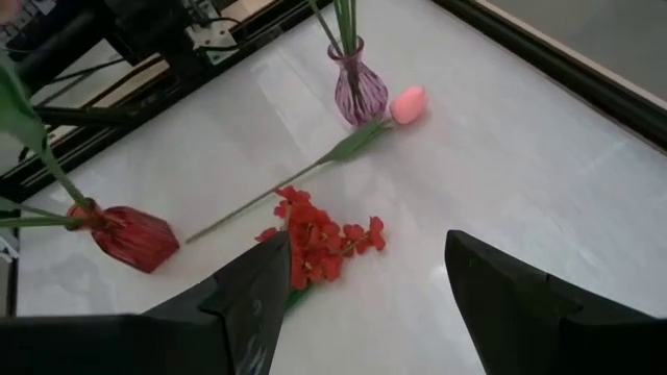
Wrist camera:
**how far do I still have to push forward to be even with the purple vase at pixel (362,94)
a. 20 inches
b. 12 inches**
b.

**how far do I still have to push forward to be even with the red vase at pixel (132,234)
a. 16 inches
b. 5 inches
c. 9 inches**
c.

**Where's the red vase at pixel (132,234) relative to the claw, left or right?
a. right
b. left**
b.

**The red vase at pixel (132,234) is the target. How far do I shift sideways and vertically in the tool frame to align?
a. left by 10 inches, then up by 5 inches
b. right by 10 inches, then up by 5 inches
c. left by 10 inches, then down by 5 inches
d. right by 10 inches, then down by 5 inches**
c.

